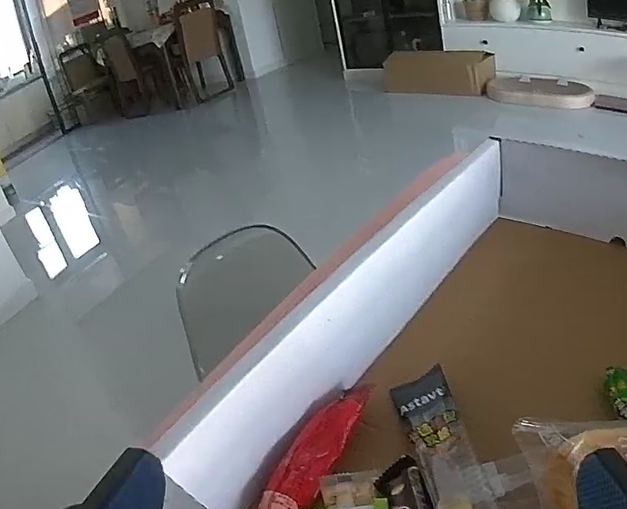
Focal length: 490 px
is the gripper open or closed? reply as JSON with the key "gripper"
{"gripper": "open"}
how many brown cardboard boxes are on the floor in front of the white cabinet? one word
One
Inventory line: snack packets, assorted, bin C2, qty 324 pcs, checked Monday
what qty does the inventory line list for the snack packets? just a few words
324 pcs
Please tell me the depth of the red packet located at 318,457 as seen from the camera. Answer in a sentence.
The red packet located at 318,457 lies at roughly 0.28 meters from the camera.
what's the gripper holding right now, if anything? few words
nothing
